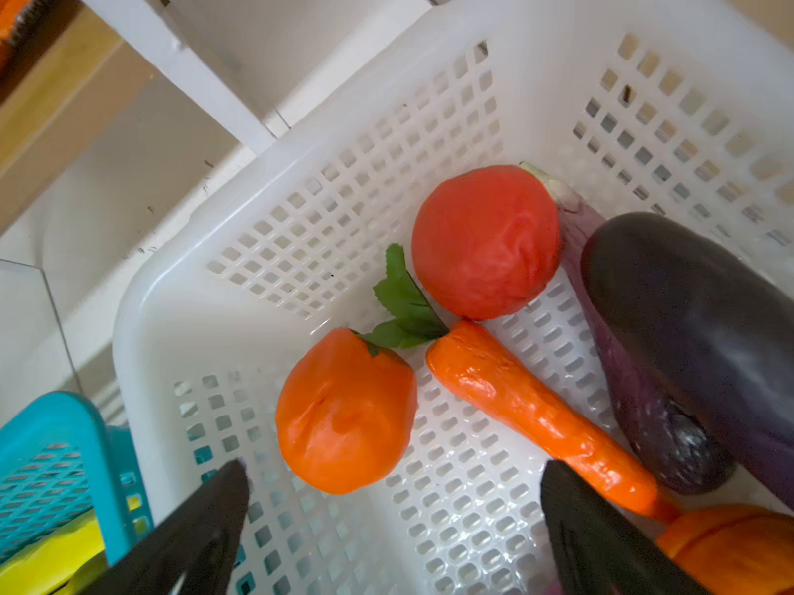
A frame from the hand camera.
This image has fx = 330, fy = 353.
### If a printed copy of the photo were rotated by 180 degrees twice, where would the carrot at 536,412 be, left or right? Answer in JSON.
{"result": "right"}

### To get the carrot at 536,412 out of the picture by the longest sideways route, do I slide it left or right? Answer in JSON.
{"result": "left"}

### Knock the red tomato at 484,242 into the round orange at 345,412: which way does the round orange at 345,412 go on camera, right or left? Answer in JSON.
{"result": "left"}

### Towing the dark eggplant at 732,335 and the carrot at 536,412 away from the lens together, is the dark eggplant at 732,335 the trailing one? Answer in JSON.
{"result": "yes"}

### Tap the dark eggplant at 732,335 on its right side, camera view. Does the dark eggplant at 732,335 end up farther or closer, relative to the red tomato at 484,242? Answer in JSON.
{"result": "closer"}

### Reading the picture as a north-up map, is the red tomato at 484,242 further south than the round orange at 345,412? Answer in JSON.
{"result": "no"}

